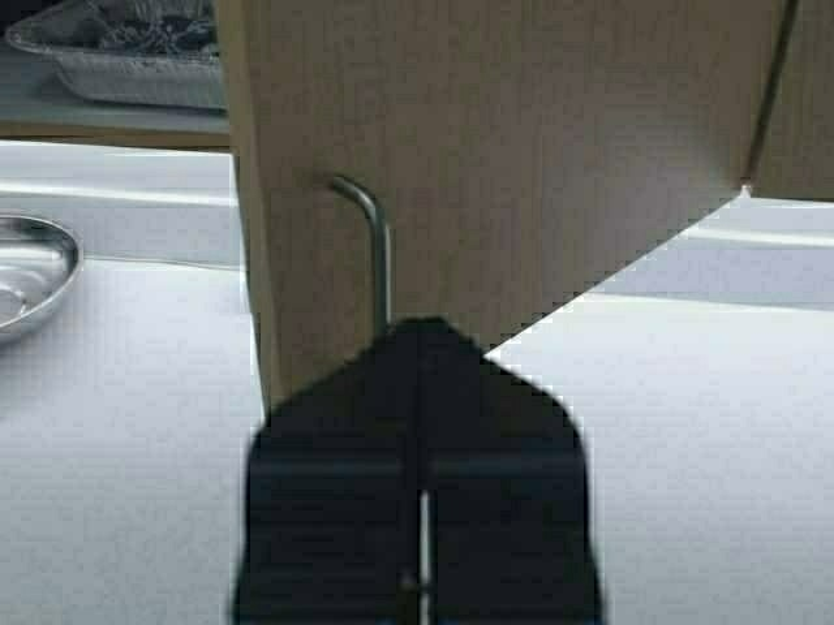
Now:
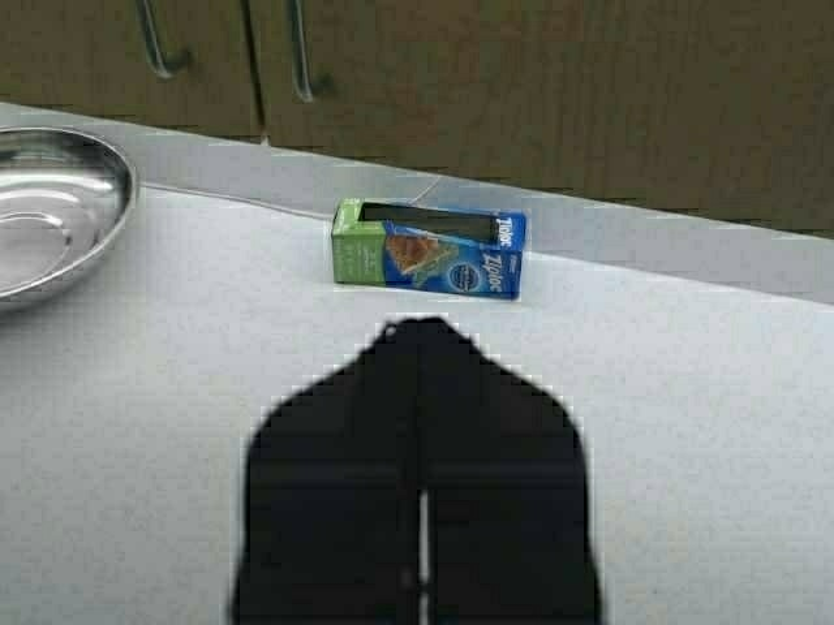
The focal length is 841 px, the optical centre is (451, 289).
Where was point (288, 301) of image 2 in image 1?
[212, 328]
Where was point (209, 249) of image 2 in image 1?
[142, 298]
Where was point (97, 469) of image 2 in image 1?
[68, 454]
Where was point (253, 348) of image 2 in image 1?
[187, 361]
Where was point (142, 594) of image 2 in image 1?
[117, 531]
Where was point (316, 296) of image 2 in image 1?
[234, 322]
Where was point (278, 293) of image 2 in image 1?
[203, 323]
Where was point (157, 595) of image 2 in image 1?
[129, 530]
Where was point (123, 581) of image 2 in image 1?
[100, 524]
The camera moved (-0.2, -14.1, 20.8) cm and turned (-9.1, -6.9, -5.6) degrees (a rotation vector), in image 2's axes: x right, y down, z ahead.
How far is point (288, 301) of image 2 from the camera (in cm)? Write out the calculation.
In image 1: (212, 328)
Lens distortion: small
Without the rotation = (212, 328) rotated by (9.1, 6.9, 5.6) degrees = (321, 177)
Parallax in y = 177 − 301 = -124 px
Pixels from centre = 177 − 289 = -112 px
Depth = (focal length × move down − pixels from centre × move ahead) / parallax = (841 × (-14.1) − (-112) × 20.8) / (-124) = (-11858.1 − (-2329.6)) / (-124) = -9528.5 / (-124) = 76.8 cm
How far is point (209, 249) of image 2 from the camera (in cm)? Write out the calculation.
In image 1: (142, 298)
Lens distortion: small
Without the rotation = (142, 298) rotated by (9.1, 6.9, 5.6) degrees = (256, 141)
Parallax in y = 141 − 249 = -108 px
Pixels from centre = 141 − 289 = -148 px
Depth = (focal length × move down − pixels from centre × move ahead) / parallax = (841 × (-14.1) − (-148) × 20.8) / (-108) = (-11858.1 − (-3078.4)) / (-108) = -8779.7 / (-108) = 81.3 cm
